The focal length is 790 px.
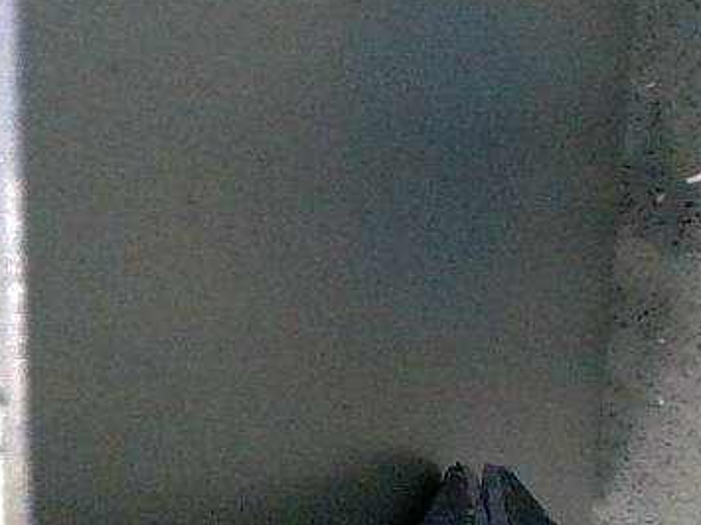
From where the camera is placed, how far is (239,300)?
0.216ft

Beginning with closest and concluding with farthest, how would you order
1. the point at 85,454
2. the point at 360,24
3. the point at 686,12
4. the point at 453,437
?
1. the point at 85,454
2. the point at 360,24
3. the point at 453,437
4. the point at 686,12

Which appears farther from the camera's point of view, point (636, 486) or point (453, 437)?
point (636, 486)

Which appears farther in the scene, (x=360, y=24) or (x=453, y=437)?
(x=453, y=437)

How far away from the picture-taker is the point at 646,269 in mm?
243

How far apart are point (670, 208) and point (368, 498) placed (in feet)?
0.62

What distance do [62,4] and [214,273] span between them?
2.2cm

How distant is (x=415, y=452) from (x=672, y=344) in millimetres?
178

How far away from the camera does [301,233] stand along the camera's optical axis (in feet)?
0.24

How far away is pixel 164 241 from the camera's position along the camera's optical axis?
0.195 feet

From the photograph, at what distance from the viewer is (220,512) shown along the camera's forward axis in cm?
6.5

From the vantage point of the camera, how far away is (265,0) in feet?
0.22

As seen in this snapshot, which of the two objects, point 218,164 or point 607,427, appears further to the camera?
point 607,427

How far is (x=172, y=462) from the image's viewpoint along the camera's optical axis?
0.06 meters

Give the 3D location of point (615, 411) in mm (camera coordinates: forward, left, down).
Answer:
(246, -85, 48)

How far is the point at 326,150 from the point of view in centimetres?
7.4

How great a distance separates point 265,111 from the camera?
0.07 metres

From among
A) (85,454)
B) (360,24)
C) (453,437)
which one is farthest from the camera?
(453,437)

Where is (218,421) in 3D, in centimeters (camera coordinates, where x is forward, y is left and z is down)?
(6.5, 1.1, 1.3)

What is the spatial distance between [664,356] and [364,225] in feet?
0.64

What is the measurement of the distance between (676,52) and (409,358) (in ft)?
0.62

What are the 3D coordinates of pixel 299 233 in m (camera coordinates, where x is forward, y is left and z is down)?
(0.072, 0.005, -0.003)
